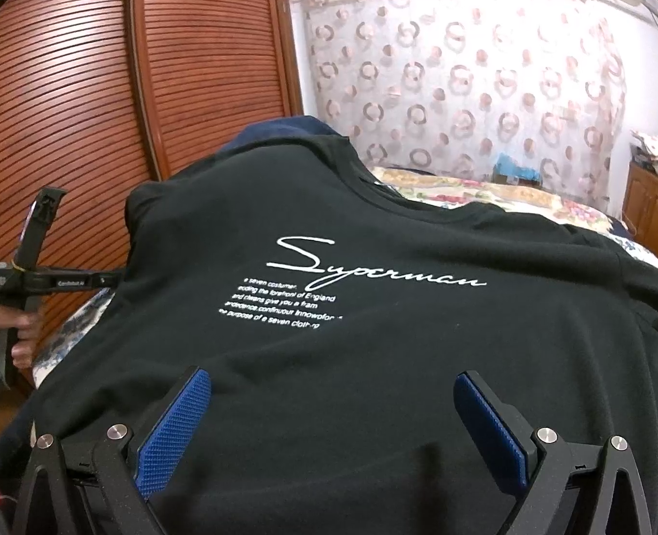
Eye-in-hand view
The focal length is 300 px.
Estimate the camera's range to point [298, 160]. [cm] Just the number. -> 36.2
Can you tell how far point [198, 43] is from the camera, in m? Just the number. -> 0.761
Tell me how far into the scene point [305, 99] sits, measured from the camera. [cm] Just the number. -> 216.1
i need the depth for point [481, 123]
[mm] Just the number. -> 1669
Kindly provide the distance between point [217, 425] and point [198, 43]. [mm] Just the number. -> 1155
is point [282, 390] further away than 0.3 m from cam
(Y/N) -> N
